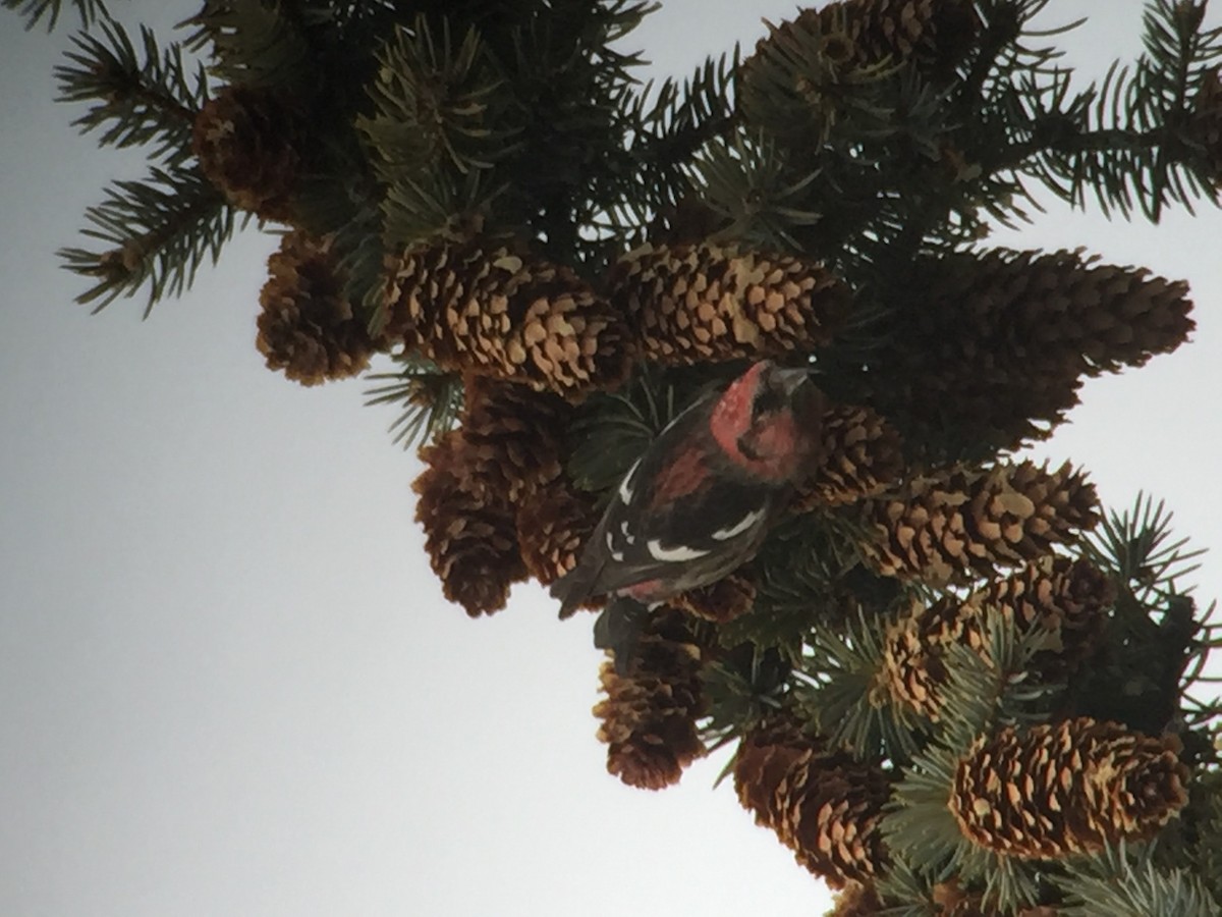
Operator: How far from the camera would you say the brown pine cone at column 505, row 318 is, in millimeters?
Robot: 644 mm
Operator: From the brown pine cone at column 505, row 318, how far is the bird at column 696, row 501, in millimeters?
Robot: 95 mm
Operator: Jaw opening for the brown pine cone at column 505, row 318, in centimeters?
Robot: 4.3 cm
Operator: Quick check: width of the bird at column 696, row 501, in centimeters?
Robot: 5.3 cm
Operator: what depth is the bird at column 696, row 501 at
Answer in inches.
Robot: 26.2 in
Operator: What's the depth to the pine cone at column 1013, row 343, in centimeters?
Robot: 71.5 cm
